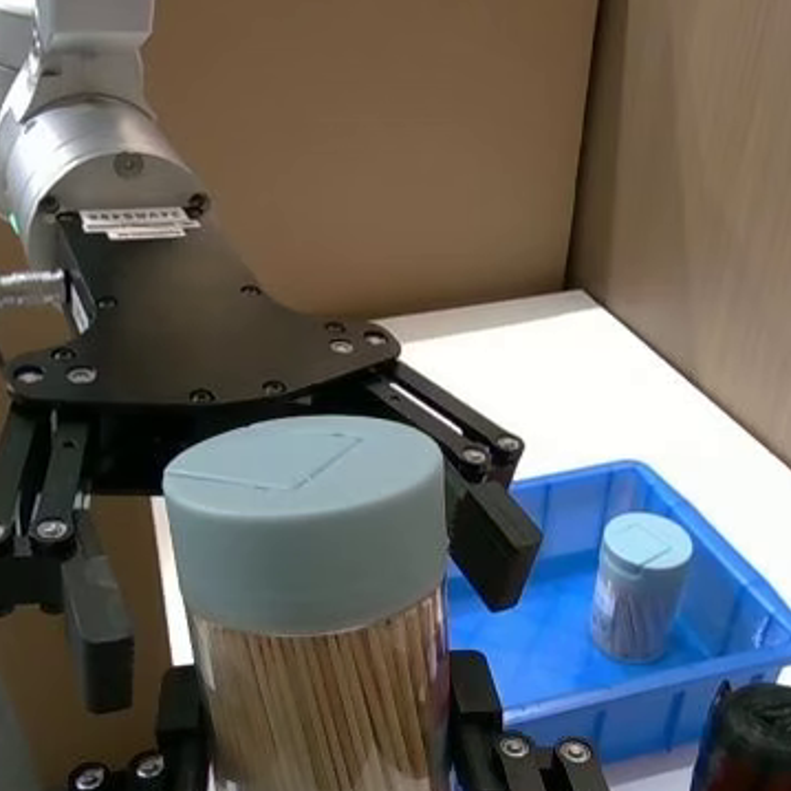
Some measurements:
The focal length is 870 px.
What's the 3D distance the blue box at (734, 629) to the lid at (307, 523) (cm)? Answer in JSON.
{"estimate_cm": 47.0}
What does the lid at (307, 523) measure across (cm)? Answer in JSON.
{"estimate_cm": 4.4}
